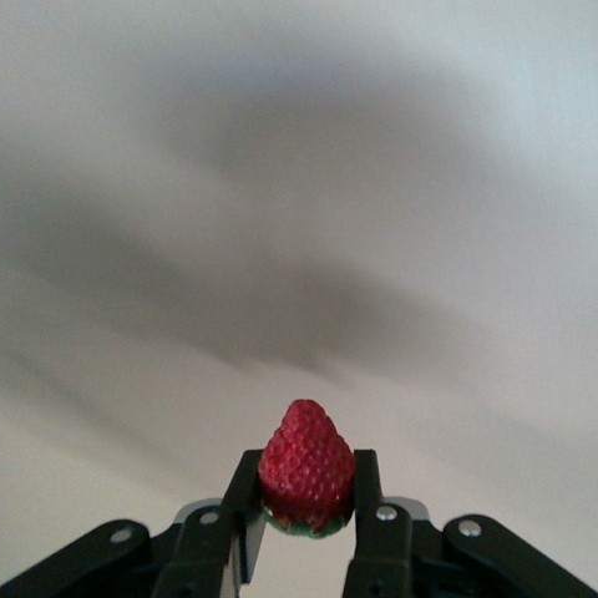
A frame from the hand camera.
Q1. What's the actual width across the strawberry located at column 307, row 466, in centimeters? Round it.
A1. Roughly 3 centimeters.

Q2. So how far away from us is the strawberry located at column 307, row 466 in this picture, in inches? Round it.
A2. Roughly 5 inches.

